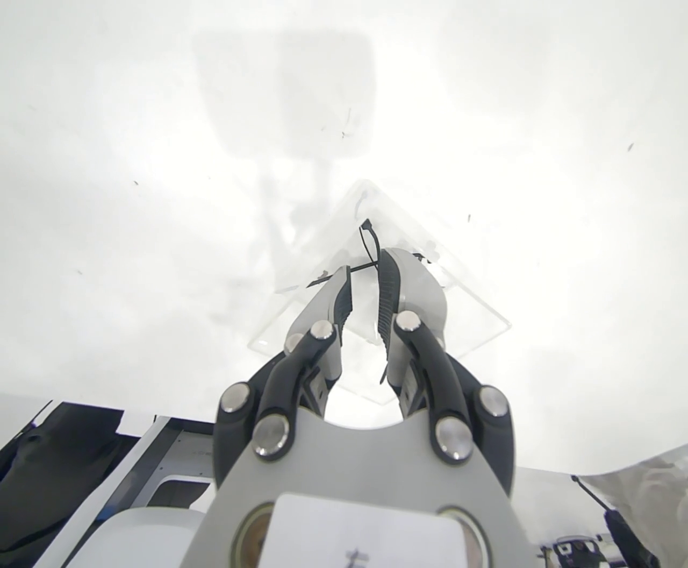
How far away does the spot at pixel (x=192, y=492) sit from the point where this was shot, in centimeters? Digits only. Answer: 52.7
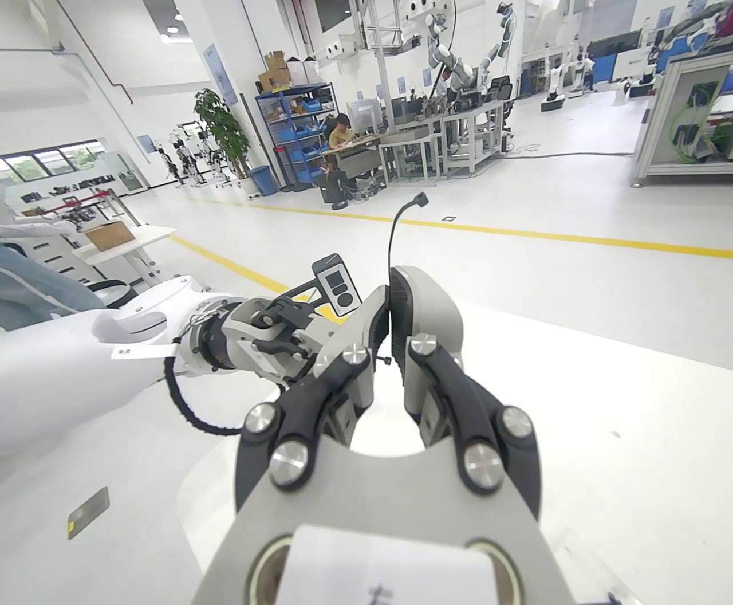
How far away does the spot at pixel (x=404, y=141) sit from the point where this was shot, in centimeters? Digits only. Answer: 375.4
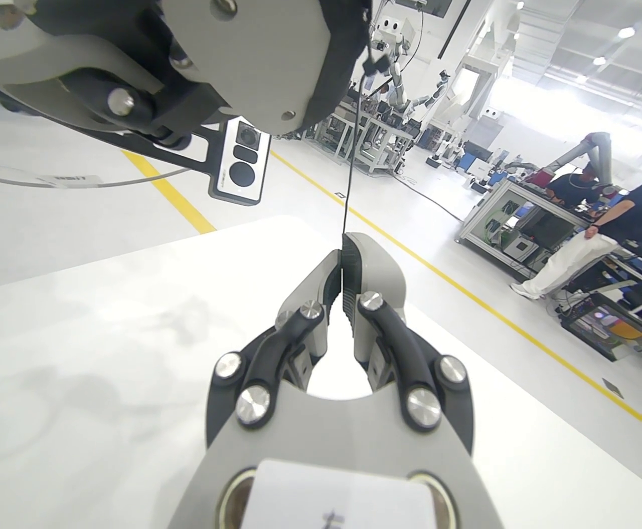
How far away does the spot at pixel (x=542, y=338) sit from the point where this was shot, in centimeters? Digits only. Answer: 195.1
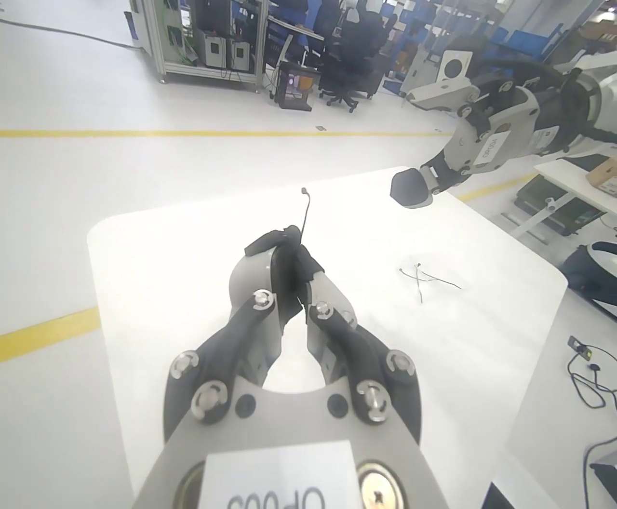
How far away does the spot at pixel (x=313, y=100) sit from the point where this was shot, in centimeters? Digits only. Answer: 330.4
